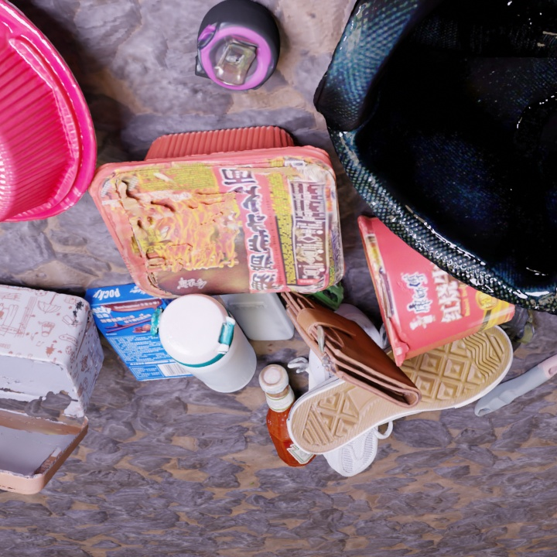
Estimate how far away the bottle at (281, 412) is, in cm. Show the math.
Edges: (267, 365), (299, 466)
Physical size across the view ≈ 13.5 cm
Size in pixels = √((299 − 267)² + (466 − 365)²) = 106 px
Focal length ≈ 710 px
Distance = focal length × physical size ÷ size in pixels = 710 × 13.5 ÷ 106 = 90.4 cm
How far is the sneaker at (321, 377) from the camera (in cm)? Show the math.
Edges: (349, 304), (342, 475)
Physical size across the view ≈ 20.0 cm
Size in pixels = √((349 − 342)² + (475 − 304)²) = 171 px
Distance = focal length × physical size ÷ size in pixels = 710 × 20.0 ÷ 171 = 83.0 cm
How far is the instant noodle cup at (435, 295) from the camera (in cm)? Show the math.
Edges: (362, 215), (418, 355)
Physical size across the view ≈ 13.2 cm
Size in pixels = √((418 − 362)² + (355 − 215)²) = 151 px
Distance = focal length × physical size ÷ size in pixels = 710 × 13.2 ÷ 151 = 62.1 cm
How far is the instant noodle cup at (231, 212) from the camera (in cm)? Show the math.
Edges: (93, 201), (338, 201)
Physical size across the view ≈ 20.1 cm
Size in pixels = 338 − 93 = 245 px
Distance = focal length × physical size ÷ size in pixels = 710 × 20.1 ÷ 245 = 58.2 cm
